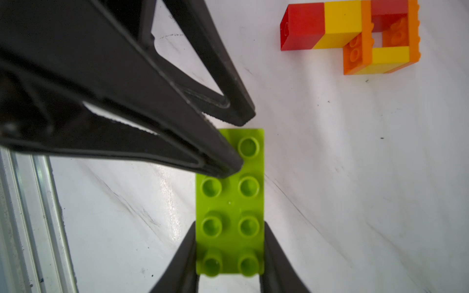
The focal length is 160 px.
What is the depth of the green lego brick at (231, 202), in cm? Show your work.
True size ≈ 3.1 cm
Edges: (196, 202), (263, 202)
Apparent size = 263 − 196 = 67 px
Depth = focal length × true size ÷ apparent size = 160 × 3.1 ÷ 67 = 7.4 cm
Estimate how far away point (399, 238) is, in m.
0.202
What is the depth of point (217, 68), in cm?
6.5
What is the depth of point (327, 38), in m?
0.183
